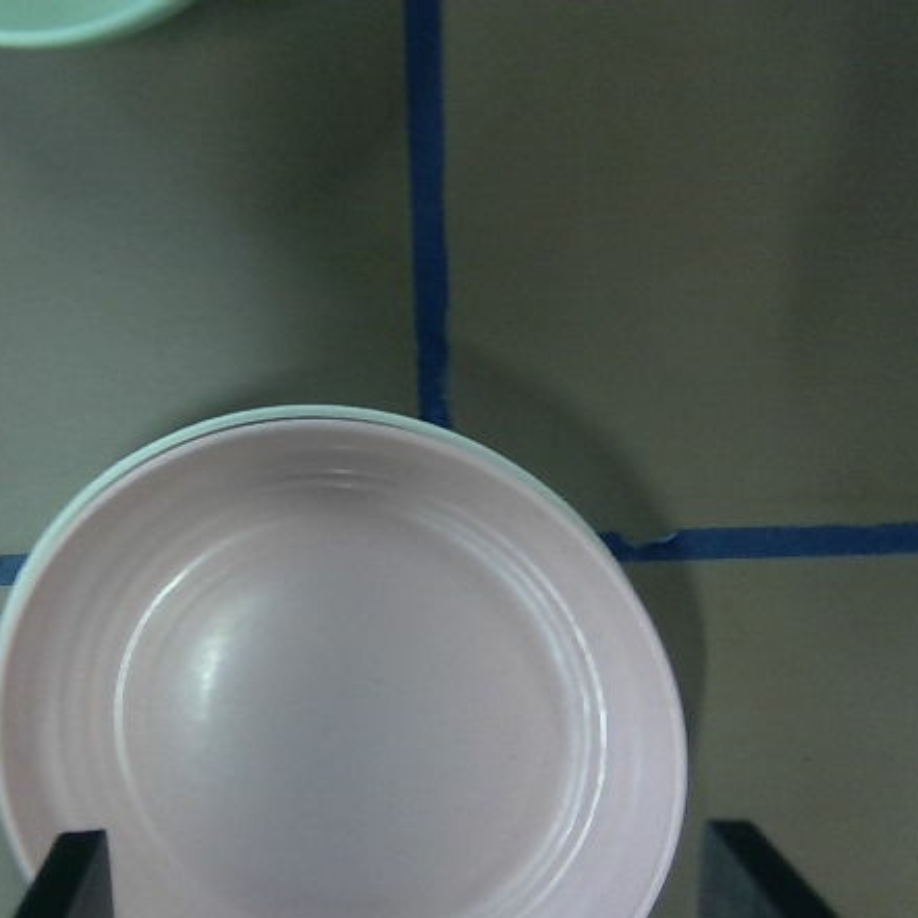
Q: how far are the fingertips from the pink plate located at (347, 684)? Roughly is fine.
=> 17cm
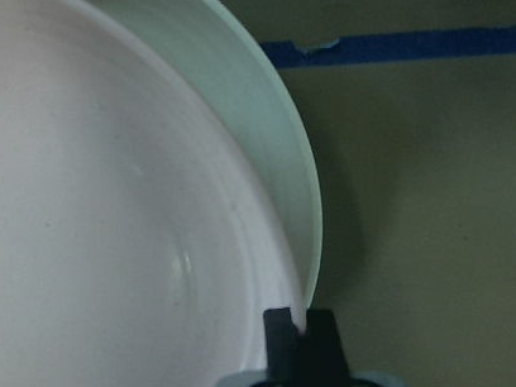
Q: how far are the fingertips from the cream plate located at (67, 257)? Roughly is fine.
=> 9cm
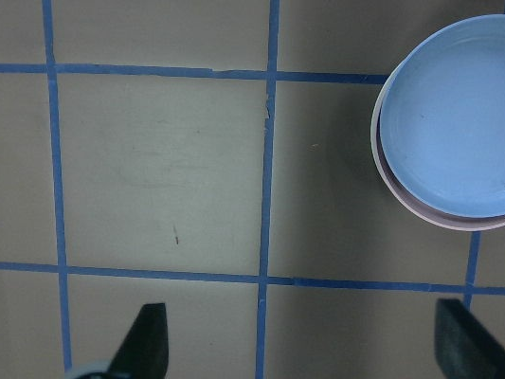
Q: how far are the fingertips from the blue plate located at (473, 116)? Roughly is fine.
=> 39cm
